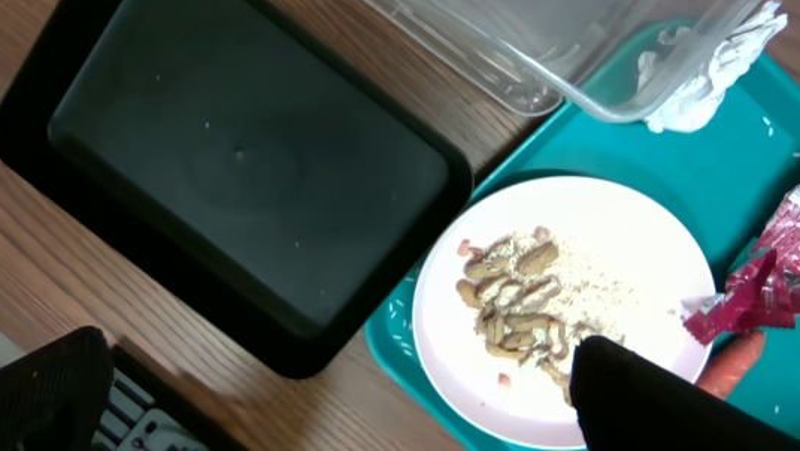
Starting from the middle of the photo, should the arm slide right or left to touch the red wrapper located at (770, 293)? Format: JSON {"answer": "right"}
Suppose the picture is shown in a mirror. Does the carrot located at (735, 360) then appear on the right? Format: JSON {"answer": "no"}
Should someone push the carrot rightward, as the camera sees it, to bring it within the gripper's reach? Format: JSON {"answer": "no"}
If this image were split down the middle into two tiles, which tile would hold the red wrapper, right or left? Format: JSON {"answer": "right"}
